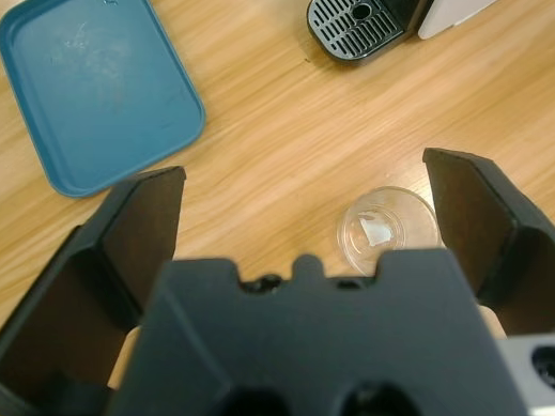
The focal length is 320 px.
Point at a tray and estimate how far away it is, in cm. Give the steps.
Position in the image: (109, 104)
Opposite edges: (23, 115), (168, 41)
Apparent span = √((168 - 23)² + (115 - 41)²) = 163 px
Physical span ≈ 17.0 cm
Distance from the camera = focal length × physical span / apparent span = 320 × 17.0 / 163 = 33.4 cm
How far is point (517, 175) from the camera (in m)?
0.319
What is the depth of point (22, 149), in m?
0.332
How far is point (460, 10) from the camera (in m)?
0.312
